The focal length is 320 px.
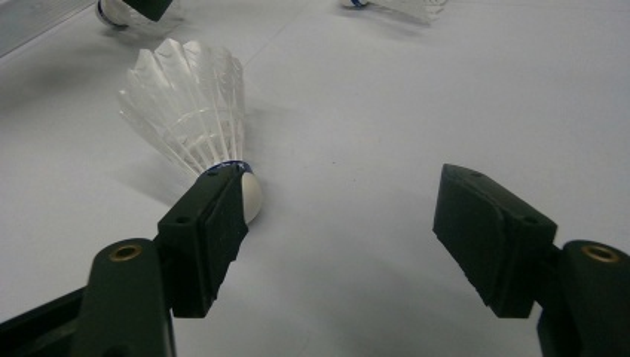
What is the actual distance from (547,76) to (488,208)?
0.484ft

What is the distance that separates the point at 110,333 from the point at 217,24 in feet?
0.92

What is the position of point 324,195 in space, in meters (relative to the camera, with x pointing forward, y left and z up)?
(0.147, -0.005, -0.008)

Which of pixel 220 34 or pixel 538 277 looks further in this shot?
pixel 220 34

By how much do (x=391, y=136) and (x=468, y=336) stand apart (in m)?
0.10

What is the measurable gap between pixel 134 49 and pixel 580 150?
0.31 meters

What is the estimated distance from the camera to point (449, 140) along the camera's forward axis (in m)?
0.16

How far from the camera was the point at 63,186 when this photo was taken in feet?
0.58

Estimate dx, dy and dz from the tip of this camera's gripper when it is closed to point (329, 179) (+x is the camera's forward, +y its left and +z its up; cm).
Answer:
(4.1, 0.2, 0.6)

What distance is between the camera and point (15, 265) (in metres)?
0.15

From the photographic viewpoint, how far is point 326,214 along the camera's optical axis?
0.14 m

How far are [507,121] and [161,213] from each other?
175 mm

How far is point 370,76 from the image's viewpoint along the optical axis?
19.7 centimetres

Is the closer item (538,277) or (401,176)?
(538,277)

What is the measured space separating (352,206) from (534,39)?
16.3cm

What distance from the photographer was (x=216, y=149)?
141 millimetres

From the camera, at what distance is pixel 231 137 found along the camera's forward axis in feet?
0.47

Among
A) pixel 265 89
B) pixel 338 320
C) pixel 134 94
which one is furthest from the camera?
pixel 265 89

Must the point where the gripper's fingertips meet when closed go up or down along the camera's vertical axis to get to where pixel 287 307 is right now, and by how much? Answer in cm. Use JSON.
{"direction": "down", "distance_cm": 4.1}

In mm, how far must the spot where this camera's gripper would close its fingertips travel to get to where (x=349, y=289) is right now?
35

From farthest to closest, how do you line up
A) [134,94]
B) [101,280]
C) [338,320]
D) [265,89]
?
1. [265,89]
2. [134,94]
3. [338,320]
4. [101,280]

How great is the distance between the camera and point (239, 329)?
11.6cm

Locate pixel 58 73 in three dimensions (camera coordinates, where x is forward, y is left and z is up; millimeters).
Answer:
(264, 210, 86)

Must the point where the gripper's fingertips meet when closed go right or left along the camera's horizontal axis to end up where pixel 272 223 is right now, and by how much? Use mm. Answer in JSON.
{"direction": "left", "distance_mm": 27}

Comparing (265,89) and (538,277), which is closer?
(538,277)

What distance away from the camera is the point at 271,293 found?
0.12 m

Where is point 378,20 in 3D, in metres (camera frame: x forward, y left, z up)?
(0.238, -0.047, 0.117)
